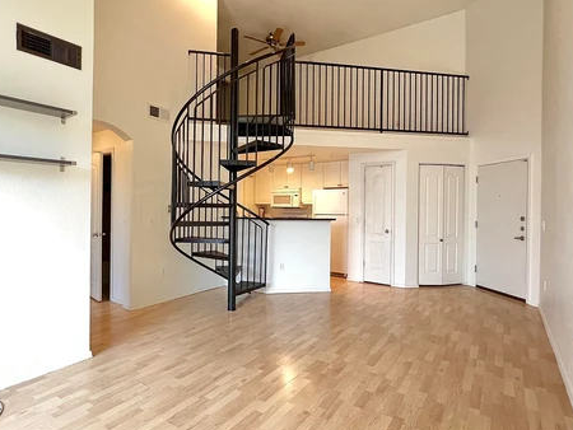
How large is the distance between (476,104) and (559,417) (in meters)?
5.09

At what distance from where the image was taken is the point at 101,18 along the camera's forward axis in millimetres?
4214

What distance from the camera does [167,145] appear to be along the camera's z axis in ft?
16.9

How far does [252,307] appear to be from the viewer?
193 inches

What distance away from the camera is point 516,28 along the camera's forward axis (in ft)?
17.9

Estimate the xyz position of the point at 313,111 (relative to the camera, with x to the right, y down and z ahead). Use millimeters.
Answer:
(552, -2152, 7690)

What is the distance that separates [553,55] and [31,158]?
195 inches

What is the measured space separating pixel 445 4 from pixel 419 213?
365 cm

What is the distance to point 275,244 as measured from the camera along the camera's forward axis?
5735 mm

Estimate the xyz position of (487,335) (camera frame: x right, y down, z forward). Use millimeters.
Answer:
(2064, 1239, 3967)

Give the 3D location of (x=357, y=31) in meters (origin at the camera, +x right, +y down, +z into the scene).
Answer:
(1.42, -3.73, 7.53)

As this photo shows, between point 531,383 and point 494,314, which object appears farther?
point 494,314

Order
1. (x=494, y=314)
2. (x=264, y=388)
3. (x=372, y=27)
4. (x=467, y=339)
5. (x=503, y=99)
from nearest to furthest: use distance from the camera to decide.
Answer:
(x=264, y=388)
(x=467, y=339)
(x=494, y=314)
(x=503, y=99)
(x=372, y=27)

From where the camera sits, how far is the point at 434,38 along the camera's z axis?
6.91 m

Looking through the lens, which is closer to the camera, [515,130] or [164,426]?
[164,426]

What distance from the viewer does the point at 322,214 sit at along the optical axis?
25.7 ft

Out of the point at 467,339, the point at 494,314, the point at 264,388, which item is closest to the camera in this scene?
the point at 264,388

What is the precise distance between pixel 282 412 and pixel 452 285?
4869 mm

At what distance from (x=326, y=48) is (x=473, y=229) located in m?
4.96

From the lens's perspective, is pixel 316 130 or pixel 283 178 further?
pixel 283 178

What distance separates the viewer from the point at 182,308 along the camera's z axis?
4.80m

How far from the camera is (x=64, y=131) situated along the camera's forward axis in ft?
9.55

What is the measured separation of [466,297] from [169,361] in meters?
4.40
